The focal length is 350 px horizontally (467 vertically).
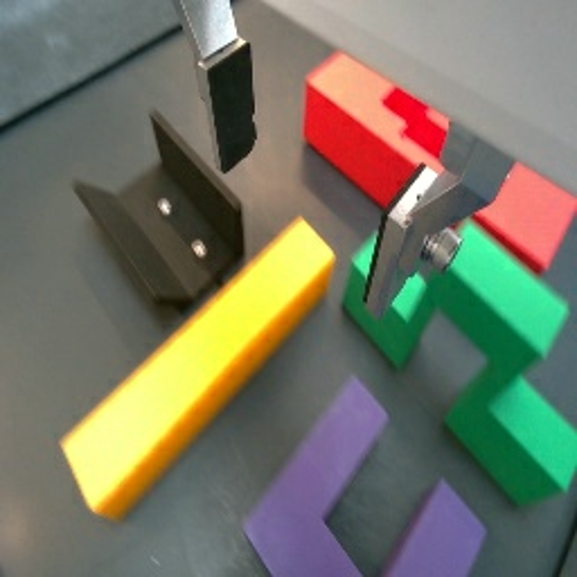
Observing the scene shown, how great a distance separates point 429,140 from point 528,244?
0.417 feet

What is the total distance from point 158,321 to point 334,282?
14.8 cm

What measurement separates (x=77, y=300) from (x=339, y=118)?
0.844ft

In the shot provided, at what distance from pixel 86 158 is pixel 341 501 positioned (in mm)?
339

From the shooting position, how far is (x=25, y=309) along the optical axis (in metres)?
0.284

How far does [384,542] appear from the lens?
223 mm

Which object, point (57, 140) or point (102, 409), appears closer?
point (102, 409)

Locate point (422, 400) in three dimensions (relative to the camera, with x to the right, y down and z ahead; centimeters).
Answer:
(10.5, 6.3, 26.2)

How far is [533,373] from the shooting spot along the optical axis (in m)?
0.273

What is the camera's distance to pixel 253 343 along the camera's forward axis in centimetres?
24.1

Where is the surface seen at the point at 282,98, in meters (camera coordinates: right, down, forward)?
(0.001, -0.166, 0.407)

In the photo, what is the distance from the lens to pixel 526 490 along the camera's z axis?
0.220m

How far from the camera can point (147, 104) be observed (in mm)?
394

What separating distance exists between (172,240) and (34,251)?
122mm

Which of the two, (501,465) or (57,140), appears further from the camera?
(57,140)

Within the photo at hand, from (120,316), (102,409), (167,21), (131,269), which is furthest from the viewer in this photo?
(167,21)

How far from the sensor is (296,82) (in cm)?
41.9

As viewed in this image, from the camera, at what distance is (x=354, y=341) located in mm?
281

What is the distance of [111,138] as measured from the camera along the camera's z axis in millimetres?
370

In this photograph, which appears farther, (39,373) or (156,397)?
(39,373)

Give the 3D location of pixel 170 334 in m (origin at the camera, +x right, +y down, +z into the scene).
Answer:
(-0.089, 0.028, 0.279)

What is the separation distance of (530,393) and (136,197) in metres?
0.332

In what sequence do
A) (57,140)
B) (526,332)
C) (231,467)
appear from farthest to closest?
1. (57,140)
2. (231,467)
3. (526,332)
